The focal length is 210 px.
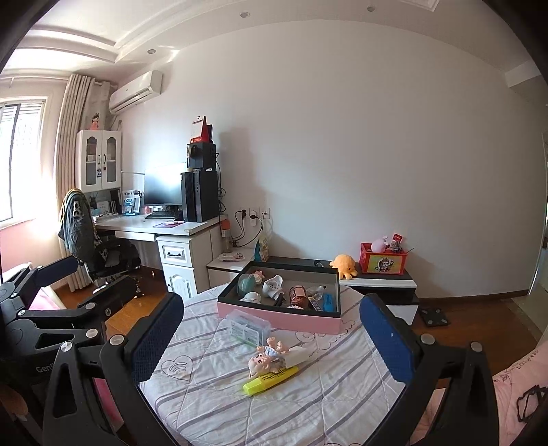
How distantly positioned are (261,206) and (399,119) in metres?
1.361

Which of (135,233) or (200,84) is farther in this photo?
(200,84)

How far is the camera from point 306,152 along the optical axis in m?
1.509

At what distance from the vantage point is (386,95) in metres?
1.229

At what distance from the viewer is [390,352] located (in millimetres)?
70

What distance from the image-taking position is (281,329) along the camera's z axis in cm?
44.2

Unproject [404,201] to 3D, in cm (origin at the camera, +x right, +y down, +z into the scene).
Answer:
(104.8, -26.2, 139.3)

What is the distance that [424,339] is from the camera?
2.46 inches

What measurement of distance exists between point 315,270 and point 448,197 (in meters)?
1.539

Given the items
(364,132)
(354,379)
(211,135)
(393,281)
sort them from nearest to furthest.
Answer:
(354,379) → (393,281) → (364,132) → (211,135)

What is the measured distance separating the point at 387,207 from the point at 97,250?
94.06 inches

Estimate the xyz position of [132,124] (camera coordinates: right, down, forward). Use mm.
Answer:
(-1626, -1305, 1853)

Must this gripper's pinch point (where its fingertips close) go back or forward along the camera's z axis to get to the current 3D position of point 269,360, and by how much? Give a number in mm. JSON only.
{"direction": "forward", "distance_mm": 180}

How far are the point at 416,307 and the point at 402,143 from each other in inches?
48.30

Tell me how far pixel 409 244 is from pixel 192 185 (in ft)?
5.735

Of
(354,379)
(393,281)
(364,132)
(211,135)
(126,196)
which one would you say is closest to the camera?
(354,379)

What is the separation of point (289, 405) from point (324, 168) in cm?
151.7

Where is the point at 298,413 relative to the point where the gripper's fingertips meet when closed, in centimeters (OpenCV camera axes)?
(4.2, 23.0, 10.0)

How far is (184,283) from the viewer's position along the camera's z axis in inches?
54.79

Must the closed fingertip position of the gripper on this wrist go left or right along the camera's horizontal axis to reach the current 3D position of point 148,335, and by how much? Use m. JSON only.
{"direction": "left", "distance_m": 0.052}

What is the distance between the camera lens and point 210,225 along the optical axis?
5.026 ft

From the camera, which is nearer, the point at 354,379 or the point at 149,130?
the point at 354,379

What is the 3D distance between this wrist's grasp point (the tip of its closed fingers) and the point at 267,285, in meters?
0.427

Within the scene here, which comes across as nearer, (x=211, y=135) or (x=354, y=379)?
(x=354, y=379)

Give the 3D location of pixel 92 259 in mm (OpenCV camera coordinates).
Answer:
(-1520, 205, 1324)

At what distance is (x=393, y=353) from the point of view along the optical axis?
0.069 metres

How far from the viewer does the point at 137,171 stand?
195.5cm
